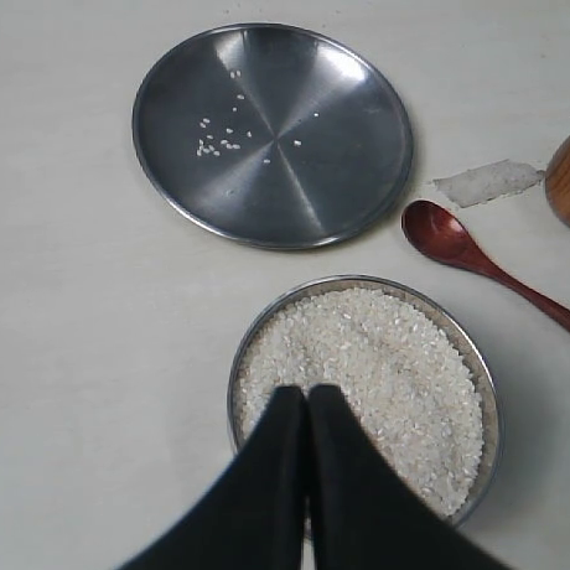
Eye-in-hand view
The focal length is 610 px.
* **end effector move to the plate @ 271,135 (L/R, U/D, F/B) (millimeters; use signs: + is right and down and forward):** [-22, -6, +355]
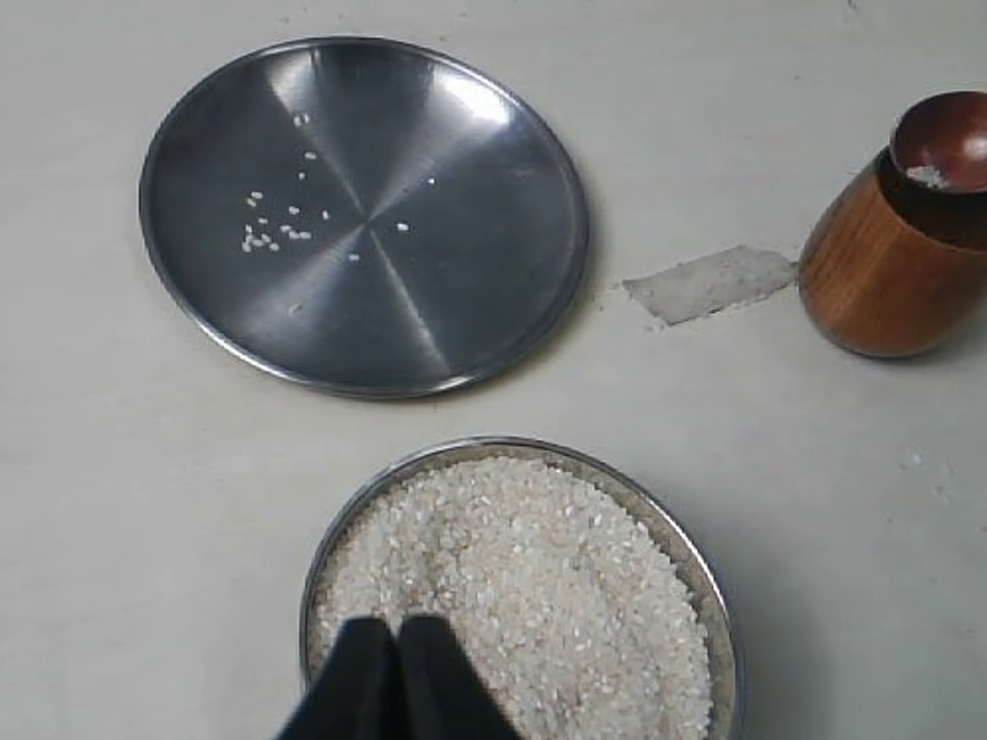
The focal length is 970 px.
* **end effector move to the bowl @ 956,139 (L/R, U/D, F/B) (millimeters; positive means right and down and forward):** [+230, -42, +314]
